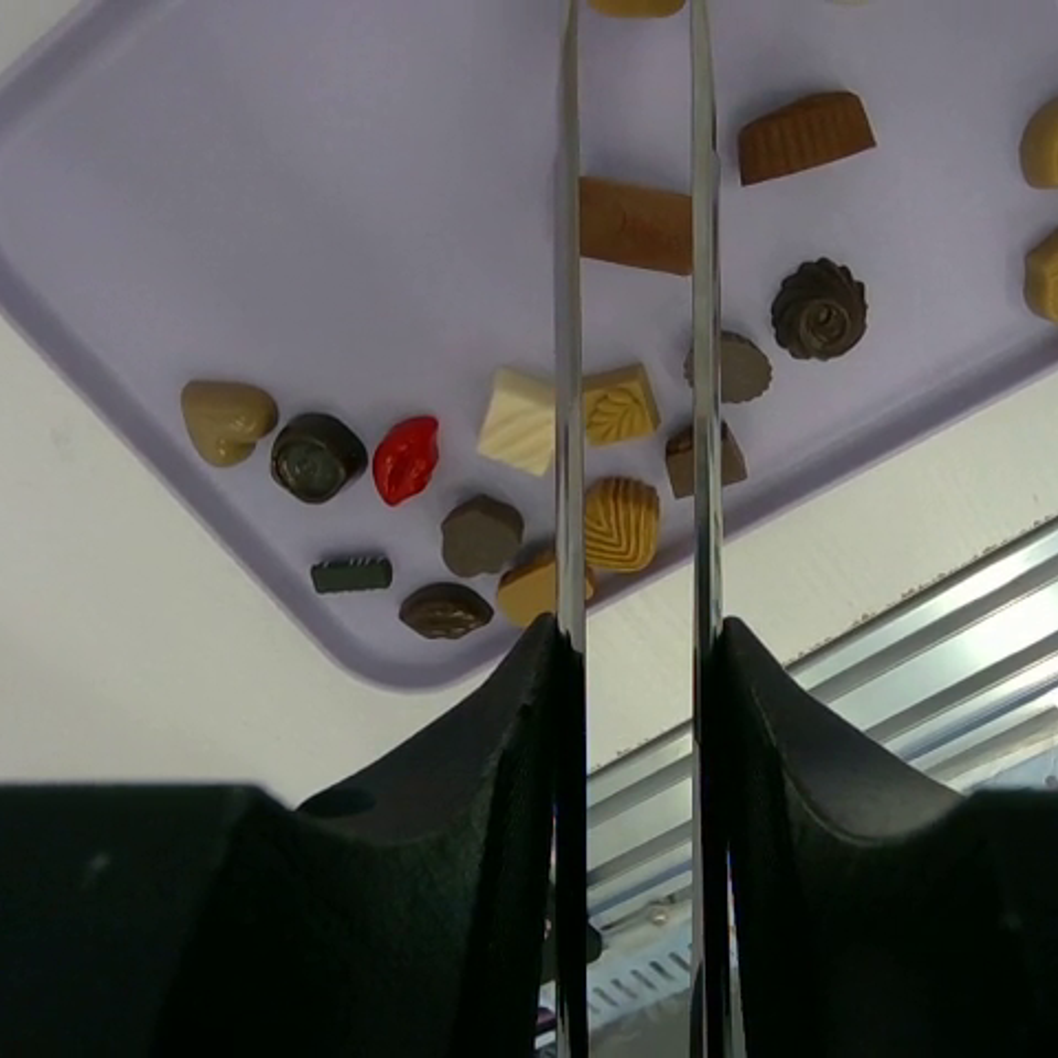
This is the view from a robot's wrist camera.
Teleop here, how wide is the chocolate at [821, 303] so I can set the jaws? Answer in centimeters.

2.8

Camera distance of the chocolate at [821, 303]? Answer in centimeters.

24.5

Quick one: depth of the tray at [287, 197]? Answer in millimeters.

250

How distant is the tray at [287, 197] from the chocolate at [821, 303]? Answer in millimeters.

157

